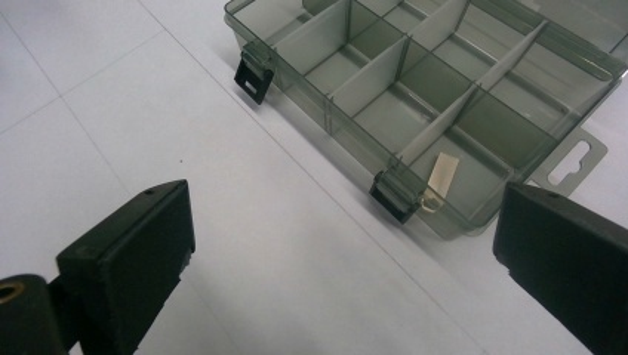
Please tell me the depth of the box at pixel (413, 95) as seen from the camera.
About 216 millimeters.
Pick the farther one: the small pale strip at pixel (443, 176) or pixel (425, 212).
The small pale strip at pixel (443, 176).
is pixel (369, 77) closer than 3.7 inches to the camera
No.
